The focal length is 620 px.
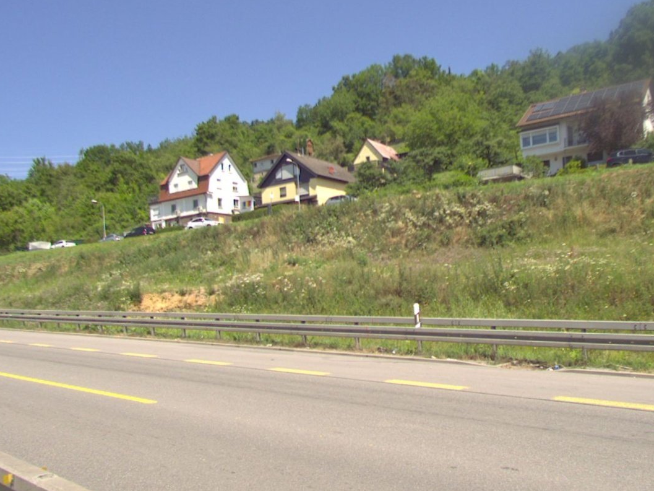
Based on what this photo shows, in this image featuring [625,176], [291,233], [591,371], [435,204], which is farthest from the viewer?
[291,233]

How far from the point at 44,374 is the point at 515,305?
40.8 ft

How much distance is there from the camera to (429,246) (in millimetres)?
37365

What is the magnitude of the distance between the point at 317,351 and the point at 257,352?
1798 mm

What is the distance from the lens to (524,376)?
11.1 meters

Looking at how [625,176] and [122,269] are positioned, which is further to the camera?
[122,269]

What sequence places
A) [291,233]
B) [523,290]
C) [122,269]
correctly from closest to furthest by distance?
[523,290] < [291,233] < [122,269]

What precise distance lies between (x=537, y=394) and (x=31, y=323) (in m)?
26.7

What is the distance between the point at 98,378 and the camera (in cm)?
1181

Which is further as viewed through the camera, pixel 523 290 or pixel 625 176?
pixel 625 176

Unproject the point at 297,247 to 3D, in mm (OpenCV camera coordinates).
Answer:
(-2021, 208, 42904)

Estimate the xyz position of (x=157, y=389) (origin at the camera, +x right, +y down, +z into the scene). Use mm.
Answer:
(-2813, 2337, 10209)

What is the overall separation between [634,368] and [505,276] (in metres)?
7.64

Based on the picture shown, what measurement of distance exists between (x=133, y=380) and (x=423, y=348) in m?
8.61

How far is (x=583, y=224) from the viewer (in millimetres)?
34106

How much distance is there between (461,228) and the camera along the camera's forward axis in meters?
38.1

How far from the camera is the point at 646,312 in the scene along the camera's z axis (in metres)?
15.2

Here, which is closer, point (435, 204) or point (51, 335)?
point (51, 335)

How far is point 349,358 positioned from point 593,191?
1060 inches

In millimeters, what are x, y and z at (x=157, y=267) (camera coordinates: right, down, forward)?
(-13499, 1715, 49519)

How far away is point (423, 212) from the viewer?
40.8m

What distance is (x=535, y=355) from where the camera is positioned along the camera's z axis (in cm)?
1379

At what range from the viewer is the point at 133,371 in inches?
516
